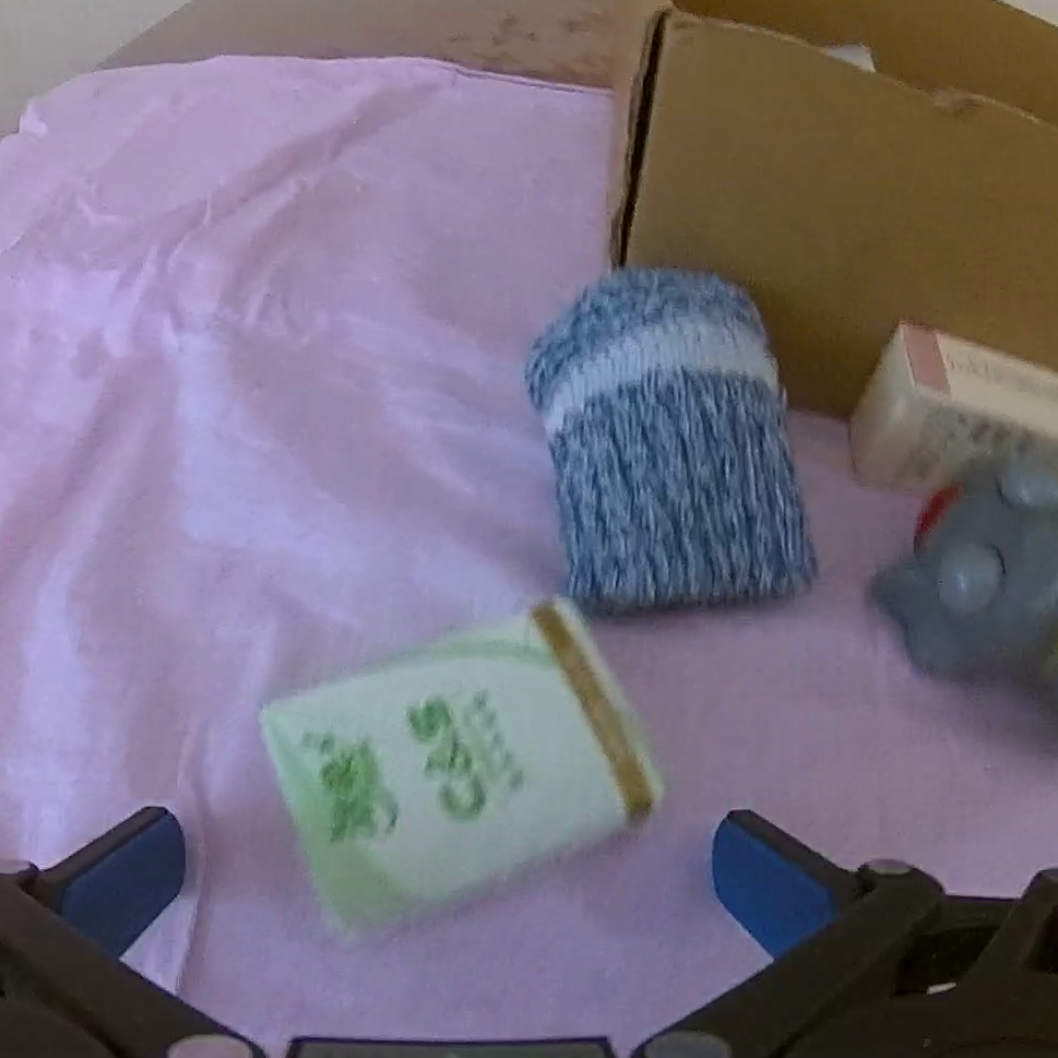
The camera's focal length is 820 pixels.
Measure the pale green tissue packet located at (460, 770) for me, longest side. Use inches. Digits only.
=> 2.5
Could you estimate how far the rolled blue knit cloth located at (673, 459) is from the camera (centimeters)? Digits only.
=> 15.8
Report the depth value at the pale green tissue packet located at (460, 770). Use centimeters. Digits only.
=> 13.7
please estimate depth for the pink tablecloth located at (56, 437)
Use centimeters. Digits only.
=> 20.3
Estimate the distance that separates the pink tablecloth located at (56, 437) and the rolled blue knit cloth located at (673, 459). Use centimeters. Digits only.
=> 16.1
